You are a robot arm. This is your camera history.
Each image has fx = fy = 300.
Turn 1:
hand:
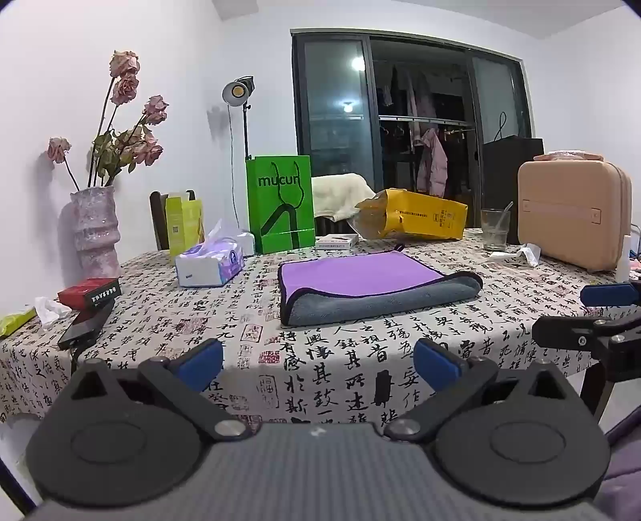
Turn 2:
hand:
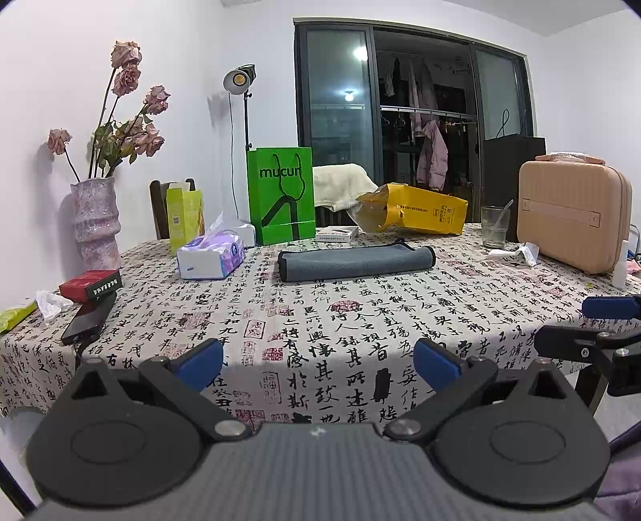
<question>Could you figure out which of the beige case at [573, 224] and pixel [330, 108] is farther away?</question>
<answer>pixel [330, 108]</answer>
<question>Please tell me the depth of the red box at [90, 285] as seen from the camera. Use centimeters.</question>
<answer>43.8</answer>
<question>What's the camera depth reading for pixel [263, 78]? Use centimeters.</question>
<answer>197.6</answer>
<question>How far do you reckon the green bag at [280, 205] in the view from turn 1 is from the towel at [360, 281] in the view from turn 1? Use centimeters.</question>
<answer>40.6</answer>
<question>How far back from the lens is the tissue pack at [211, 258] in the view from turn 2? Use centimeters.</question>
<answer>53.2</answer>
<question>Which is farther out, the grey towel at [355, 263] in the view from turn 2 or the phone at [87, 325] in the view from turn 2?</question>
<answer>grey towel</answer>
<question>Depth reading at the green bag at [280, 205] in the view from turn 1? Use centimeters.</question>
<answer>81.9</answer>
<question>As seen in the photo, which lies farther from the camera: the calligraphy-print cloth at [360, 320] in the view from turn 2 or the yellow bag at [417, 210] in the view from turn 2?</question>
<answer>yellow bag</answer>
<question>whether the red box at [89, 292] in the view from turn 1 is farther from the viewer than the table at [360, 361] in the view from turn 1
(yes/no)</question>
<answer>yes</answer>
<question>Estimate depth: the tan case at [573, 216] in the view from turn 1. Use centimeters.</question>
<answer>46.3</answer>
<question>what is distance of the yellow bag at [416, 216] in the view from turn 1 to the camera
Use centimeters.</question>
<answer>77.6</answer>
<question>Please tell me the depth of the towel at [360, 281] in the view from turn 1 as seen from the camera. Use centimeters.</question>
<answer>51.4</answer>
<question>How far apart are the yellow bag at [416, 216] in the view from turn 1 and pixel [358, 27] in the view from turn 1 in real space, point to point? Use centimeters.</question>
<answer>222.7</answer>
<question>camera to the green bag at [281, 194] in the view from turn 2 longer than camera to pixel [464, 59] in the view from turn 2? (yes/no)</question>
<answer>no</answer>
